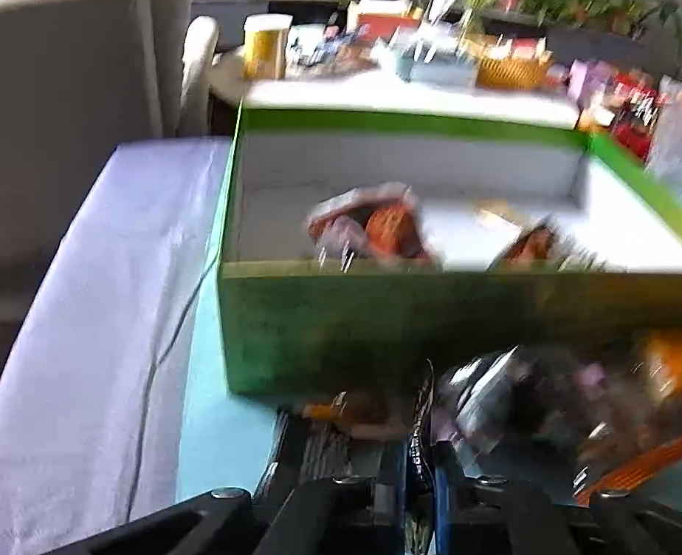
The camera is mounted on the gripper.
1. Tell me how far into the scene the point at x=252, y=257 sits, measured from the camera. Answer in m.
0.334 m
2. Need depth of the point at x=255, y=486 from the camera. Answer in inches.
8.2 in
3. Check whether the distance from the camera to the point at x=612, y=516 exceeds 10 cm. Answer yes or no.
No
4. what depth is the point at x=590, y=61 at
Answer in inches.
99.7 in
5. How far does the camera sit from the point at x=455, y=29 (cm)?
118.1 cm
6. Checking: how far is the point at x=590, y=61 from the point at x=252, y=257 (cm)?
280.7 cm
